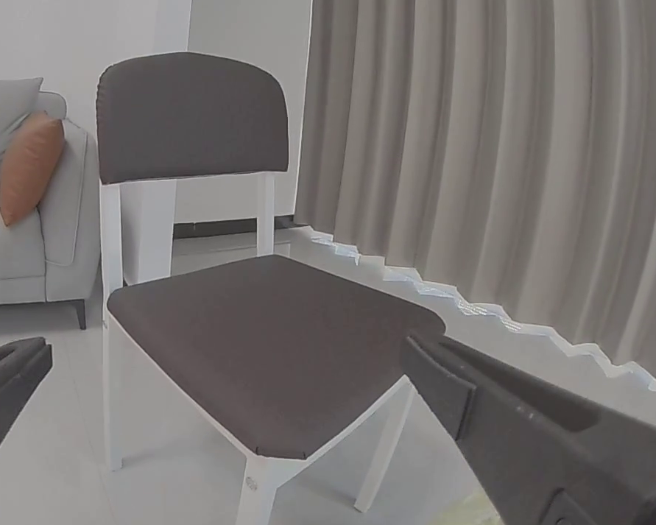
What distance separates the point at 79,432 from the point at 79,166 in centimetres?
66.7

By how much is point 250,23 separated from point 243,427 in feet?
6.87

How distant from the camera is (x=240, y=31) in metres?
1.80

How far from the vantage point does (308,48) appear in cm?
213.7

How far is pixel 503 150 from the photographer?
1.49m

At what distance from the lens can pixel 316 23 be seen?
2.06 m

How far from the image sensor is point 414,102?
5.640 feet

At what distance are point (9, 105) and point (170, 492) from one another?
133.0 cm

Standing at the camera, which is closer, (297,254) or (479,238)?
(479,238)

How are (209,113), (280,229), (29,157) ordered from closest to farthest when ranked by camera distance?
1. (209,113)
2. (29,157)
3. (280,229)

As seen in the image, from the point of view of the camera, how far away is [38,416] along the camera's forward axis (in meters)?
0.71

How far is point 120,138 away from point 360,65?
1.75 metres

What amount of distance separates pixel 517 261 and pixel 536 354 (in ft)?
1.23

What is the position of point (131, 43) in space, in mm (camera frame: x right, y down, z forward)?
(-620, -699, 984)

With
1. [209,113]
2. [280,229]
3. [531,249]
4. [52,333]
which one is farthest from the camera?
[280,229]

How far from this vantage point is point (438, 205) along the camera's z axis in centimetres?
175.4

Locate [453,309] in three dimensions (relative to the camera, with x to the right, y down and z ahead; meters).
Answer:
(0.537, 0.210, 1.705)

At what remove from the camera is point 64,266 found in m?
0.90

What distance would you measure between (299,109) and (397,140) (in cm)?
71.4

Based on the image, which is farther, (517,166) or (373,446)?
(517,166)

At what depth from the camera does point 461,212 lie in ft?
5.71

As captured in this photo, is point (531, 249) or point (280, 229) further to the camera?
point (280, 229)

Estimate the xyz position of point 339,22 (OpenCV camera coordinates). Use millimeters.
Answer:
(134, -1348, 1945)
